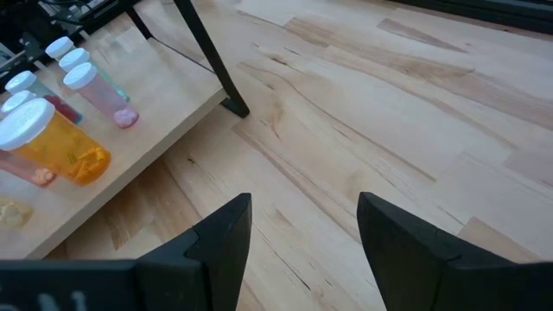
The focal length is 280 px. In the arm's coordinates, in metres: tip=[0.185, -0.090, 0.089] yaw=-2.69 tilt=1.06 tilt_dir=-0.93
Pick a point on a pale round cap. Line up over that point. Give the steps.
Pale round cap: pixel (81, 74)
Going straight down, the gripper lands at: (343, 275)
Error right in the picture ≈ -0.182 m
Error up in the picture ≈ 0.147 m
Picture right, in the arm's axes = (cos(yaw), sin(yaw)) = (cos(-2.69), sin(-2.69)) = (-0.900, -0.436)
Picture up, in the arm's axes = (-sin(yaw), cos(yaw)) = (0.436, -0.900)
Move = error right · picture right + error up · picture up = -0.182 · (-0.900, -0.436) + 0.147 · (0.436, -0.900) = (0.228, -0.053) m
Target = tip + move = (0.185, -0.090) + (0.228, -0.053) = (0.413, -0.143) m
Distance to move = √(0.228² + (-0.053)²) = 0.234 m
Lined up already (within 0.02 m)? 0.234 ≥ 0.02, so no
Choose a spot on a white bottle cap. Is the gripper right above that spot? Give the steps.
White bottle cap: pixel (78, 56)
Going straight down, the gripper lands at: (343, 275)
Error right in the picture ≈ -0.201 m
Error up in the picture ≈ 0.180 m
Picture right, in the arm's axes = (cos(yaw), sin(yaw)) = (cos(-2.69), sin(-2.69)) = (-0.900, -0.436)
Picture up, in the arm's axes = (-sin(yaw), cos(yaw)) = (0.436, -0.900)
Move = error right · picture right + error up · picture up = -0.201 · (-0.900, -0.436) + 0.180 · (0.436, -0.900) = (0.259, -0.074) m
Target = tip + move = (0.185, -0.090) + (0.259, -0.074) = (0.444, -0.164) m
Distance to move = √(0.259² + (-0.074)²) = 0.269 m
Lined up (within 0.02 m)? 0.269 ≥ 0.02, so no
